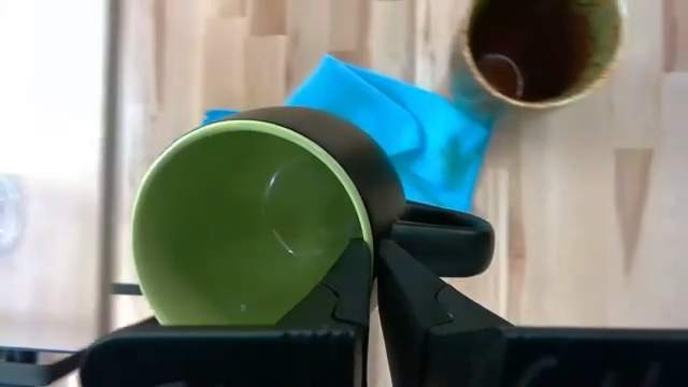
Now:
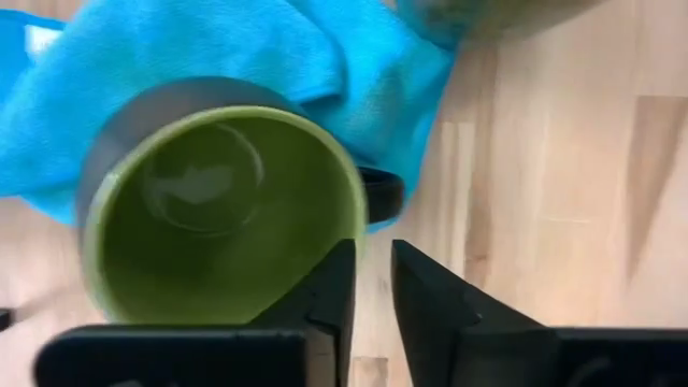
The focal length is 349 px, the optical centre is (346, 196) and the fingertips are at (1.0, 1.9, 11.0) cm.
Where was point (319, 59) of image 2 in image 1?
[408, 129]
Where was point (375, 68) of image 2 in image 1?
[442, 135]
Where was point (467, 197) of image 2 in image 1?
[506, 215]
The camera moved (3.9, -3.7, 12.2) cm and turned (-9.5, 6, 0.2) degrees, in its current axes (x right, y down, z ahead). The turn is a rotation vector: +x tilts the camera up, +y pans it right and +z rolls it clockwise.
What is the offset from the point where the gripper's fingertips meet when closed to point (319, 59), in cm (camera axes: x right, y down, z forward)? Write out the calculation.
Match in image 1: (408, 129)
Lens distortion: small
Corrected for the turn = (408, 129) rotated by (9.5, -6, -0.2) degrees = (372, 68)
Parallax in x = 372 - 319 = 53 px
Pixels from centre = 372 - 346 = 26 px
Depth = (focal length * move right - pixels from centre * move ahead) / parallax = (349 * 3.9 - 26 * 12.2) / 53 = (1361.1 - 317.2) / 53 = 1043.9 / 53 = 19.7 cm
Right of the camera = (x - centre x) * depth / focal length = (319 - 346) * 19.7 / 349 = -1.5 cm
Down from the camera = (y - centre y) * depth / focal length = (59 - 196) * 19.7 / 349 = -7.7 cm
From the fingertips = (right, down, depth) - fingertips = (-1.5, -7.7, 19.7) - (1.0, 1.9, 11.0) = (-2.5, -9.6, 8.7) cm
Is that point where the fingertips would close? no
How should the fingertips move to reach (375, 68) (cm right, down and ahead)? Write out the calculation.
Match in image 1: (442, 135)
Lens distortion: small
Corrected for the turn = (442, 135) rotated by (9.5, -6, -0.2) degrees = (407, 75)
Parallax in x = 407 - 375 = 32 px
Pixels from centre = 407 - 346 = 61 px
Depth = (focal length * move right - pixels from centre * move ahead) / parallax = (349 * 3.9 - 61 * 12.2) / 32 = (1361.1 - 744.2) / 32 = 616.9 / 32 = 19.3 cm
Right of the camera = (x - centre x) * depth / focal length = (375 - 346) * 19.3 / 349 = 1.6 cm
Down from the camera = (y - centre y) * depth / focal length = (68 - 196) * 19.3 / 349 = -7.1 cm
From the fingertips = (right, down, depth) - fingertips = (1.6, -7.1, 19.3) - (1.0, 1.9, 11.0) = (0.6, -9.0, 8.3) cm
Is that point where the fingertips would close? no
